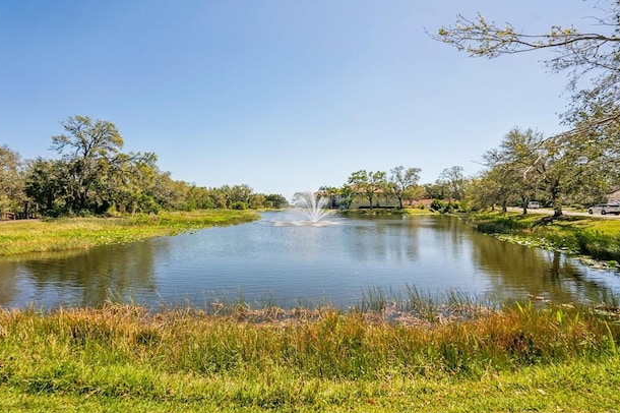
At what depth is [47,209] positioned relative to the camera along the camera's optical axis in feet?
145

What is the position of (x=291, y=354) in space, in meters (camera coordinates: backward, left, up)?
(-6.36, 0.34, -2.71)

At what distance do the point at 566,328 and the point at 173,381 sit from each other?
7.08 meters

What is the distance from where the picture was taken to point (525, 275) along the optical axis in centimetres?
1529

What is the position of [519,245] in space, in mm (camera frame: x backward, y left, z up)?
(-24406, -14723, -2756)

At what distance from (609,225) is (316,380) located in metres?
26.3

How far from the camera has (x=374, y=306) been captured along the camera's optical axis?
33.2 ft

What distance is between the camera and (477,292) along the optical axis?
12.7m

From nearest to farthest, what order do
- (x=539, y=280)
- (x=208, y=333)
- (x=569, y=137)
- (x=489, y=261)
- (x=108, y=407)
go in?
(x=108, y=407)
(x=569, y=137)
(x=208, y=333)
(x=539, y=280)
(x=489, y=261)

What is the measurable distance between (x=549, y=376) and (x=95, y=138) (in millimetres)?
52084

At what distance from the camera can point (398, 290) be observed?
1282 centimetres

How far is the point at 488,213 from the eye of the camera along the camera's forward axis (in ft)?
182

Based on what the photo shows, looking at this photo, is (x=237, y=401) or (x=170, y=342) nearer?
(x=237, y=401)

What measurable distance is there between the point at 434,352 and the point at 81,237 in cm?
2792

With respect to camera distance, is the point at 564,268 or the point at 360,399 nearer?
the point at 360,399

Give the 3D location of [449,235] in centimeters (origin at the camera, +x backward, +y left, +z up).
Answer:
(-3217, -1292, -269)

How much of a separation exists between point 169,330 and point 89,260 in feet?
49.3

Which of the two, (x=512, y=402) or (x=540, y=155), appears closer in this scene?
(x=512, y=402)

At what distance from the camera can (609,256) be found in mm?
17017

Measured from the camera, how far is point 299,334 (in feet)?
22.7

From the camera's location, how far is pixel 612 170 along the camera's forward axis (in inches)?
643

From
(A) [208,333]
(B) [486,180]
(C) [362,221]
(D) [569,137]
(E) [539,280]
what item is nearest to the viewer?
(D) [569,137]

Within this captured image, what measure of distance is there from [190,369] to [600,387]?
19.4 feet
